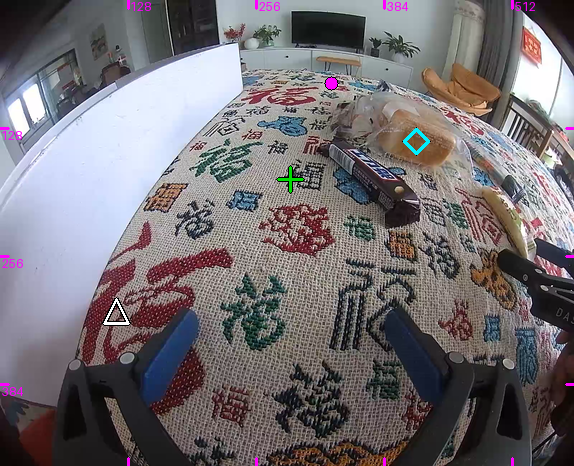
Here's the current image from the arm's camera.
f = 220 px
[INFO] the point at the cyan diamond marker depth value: 6 inches
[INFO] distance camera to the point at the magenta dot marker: 14 inches
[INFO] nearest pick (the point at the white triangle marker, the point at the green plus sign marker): The point at the white triangle marker
